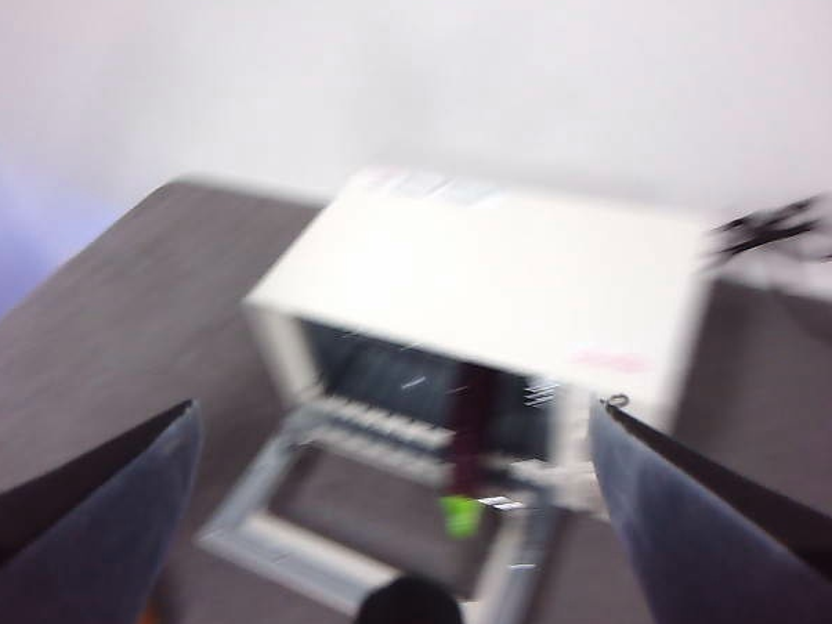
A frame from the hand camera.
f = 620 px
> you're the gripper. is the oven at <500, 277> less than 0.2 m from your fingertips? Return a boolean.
false
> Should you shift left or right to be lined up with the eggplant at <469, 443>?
right
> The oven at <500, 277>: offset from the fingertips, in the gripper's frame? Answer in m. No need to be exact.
right by 0.09 m, down by 0.11 m and forward by 0.40 m
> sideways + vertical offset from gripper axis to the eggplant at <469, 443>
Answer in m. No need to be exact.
right by 0.06 m and down by 0.24 m
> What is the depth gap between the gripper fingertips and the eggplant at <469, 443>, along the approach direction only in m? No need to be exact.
approx. 0.35 m
